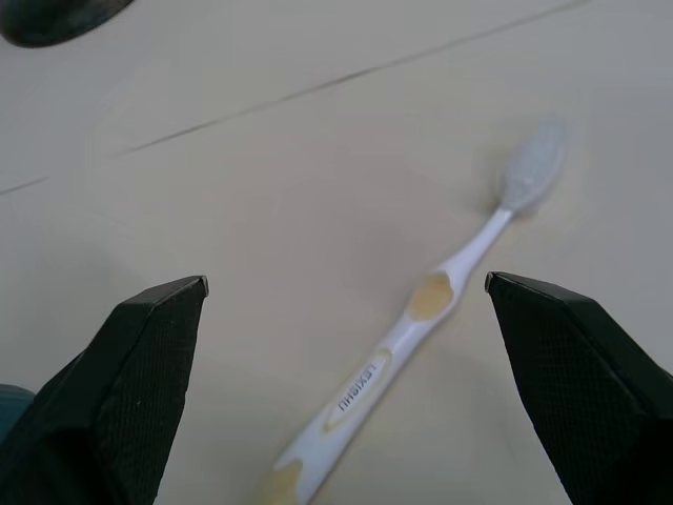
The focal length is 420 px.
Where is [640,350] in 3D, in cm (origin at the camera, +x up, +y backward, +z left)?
(-1.5, -6.3, -4.8)

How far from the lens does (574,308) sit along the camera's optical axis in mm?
72

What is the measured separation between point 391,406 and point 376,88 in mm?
165

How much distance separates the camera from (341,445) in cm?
14.2

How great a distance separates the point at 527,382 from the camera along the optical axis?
0.084 metres

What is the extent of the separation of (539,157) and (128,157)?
0.230m

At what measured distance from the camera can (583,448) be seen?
66 millimetres

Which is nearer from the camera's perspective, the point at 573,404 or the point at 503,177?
the point at 573,404

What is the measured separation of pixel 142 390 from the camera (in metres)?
0.066

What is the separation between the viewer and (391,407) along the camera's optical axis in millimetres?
149

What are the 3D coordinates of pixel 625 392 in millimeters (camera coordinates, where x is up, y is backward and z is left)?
(-20, -59, -42)

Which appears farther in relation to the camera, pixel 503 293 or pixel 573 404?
pixel 503 293

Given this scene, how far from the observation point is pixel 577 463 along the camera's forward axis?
0.222ft

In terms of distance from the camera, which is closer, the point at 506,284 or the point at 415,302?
the point at 506,284

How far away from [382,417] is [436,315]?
0.140ft

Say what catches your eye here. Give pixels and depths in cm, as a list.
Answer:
- toothbrush [403,337]: 15.5 cm

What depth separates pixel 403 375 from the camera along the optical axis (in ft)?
0.503

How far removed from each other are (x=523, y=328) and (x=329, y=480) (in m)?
0.096
